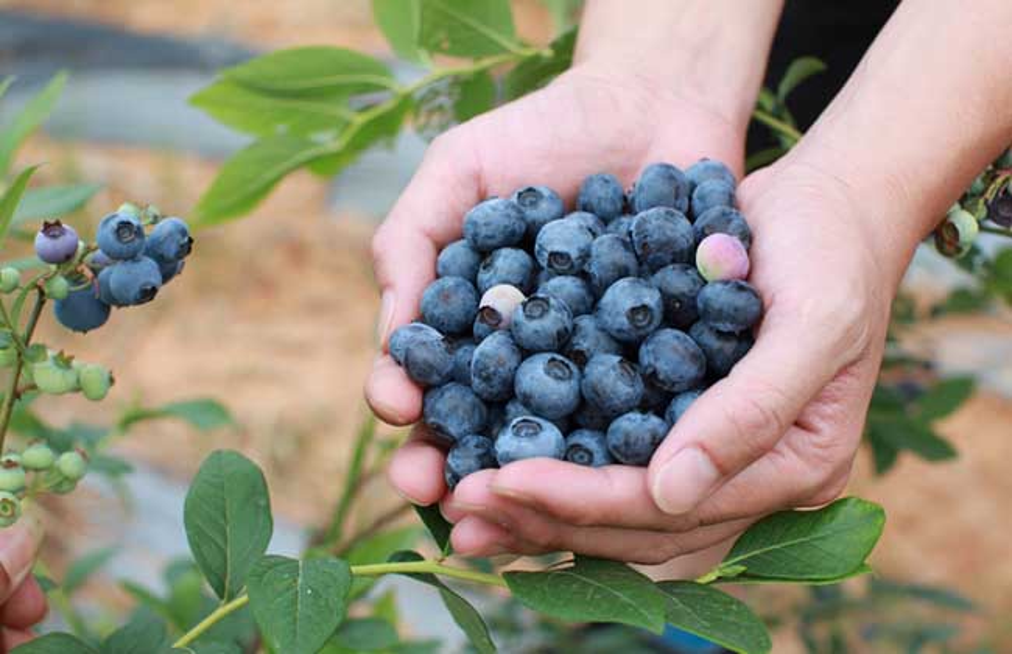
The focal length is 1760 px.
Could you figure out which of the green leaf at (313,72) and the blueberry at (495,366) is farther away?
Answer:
the green leaf
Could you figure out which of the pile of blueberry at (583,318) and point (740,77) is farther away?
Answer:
point (740,77)
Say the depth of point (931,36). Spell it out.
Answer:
four hundred forty-one millimetres
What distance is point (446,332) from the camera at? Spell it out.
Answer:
four hundred nineteen millimetres
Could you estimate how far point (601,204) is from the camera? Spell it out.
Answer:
four hundred forty-seven millimetres
